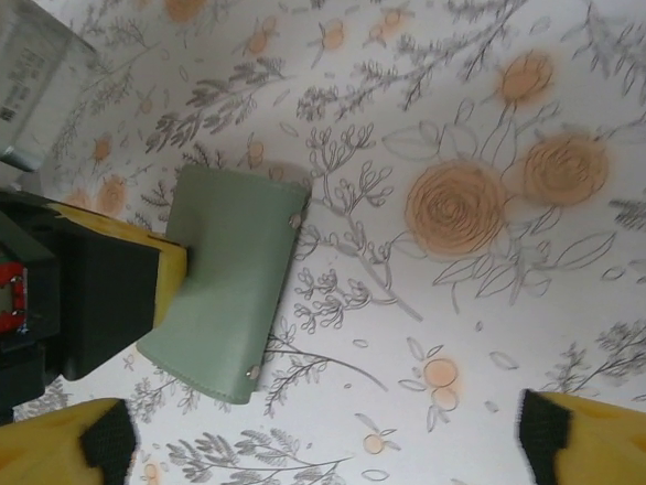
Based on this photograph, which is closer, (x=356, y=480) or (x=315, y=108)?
(x=356, y=480)

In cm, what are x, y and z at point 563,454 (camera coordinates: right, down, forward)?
(4.5, 4.0, 7.9)

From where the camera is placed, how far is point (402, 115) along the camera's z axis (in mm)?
188

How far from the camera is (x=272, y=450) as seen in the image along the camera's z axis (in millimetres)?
201

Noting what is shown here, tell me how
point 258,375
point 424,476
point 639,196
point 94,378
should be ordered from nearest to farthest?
1. point 639,196
2. point 424,476
3. point 258,375
4. point 94,378

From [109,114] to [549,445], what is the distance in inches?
12.24

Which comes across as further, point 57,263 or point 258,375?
point 258,375

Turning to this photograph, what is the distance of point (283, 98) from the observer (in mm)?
221

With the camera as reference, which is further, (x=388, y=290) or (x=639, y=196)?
(x=388, y=290)

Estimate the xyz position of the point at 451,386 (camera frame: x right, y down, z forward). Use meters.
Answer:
(0.050, 0.056, 0.165)

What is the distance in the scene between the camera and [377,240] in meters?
0.187

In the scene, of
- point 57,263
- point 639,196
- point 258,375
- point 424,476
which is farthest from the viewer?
point 258,375

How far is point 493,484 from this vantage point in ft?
0.505

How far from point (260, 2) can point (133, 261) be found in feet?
0.530

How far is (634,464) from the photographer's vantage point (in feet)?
0.203

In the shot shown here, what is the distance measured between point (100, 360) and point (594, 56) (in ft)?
0.704

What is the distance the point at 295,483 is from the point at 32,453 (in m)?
0.152

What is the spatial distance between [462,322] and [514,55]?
106 mm

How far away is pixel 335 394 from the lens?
188 mm

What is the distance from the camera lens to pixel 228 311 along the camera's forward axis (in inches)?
7.98

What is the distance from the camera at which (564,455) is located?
0.257 feet

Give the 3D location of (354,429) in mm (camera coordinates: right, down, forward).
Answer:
(13, 80, 182)
